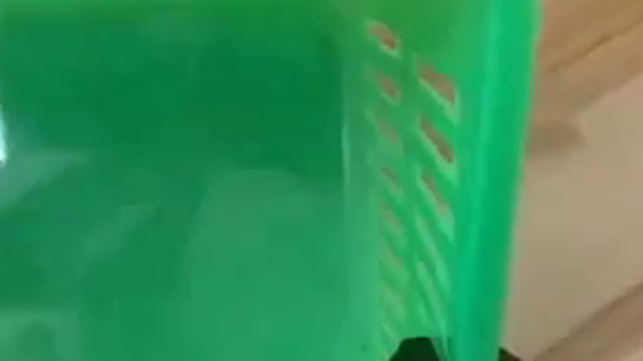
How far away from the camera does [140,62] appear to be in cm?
14.3

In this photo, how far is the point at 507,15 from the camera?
0.226 feet

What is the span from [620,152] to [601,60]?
0.87 inches

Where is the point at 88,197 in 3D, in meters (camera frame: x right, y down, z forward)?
(-0.045, 0.003, 0.153)

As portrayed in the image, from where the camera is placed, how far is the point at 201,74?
0.145 m

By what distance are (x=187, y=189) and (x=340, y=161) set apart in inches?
1.21

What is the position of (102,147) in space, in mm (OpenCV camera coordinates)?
(-41, -6, 149)

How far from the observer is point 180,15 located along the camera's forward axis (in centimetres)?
14.0

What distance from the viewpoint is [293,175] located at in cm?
15.3

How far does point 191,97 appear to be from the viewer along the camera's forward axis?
146 millimetres

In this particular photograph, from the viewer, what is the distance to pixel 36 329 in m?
0.162

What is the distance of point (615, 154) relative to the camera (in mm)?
161

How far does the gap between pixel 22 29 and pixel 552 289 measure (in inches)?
4.88

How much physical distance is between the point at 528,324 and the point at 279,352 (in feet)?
0.201

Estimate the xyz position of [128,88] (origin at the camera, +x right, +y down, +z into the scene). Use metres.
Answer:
(-0.035, -0.017, 0.145)

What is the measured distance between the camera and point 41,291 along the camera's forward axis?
159mm

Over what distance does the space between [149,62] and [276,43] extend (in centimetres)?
2.3

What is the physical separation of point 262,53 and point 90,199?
45mm
